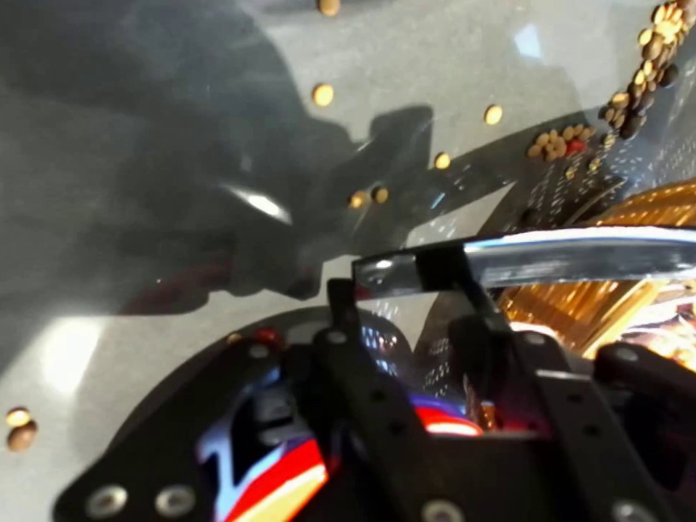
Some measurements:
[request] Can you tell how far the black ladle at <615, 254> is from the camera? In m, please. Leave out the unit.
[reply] 0.161
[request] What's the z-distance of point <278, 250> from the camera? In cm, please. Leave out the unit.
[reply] 16.8
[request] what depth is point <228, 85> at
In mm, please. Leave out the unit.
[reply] 134
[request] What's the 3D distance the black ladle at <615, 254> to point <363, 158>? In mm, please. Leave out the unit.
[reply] 80
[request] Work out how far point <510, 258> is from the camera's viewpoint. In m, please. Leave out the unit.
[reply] 0.162
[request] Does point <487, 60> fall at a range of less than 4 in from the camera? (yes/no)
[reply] No
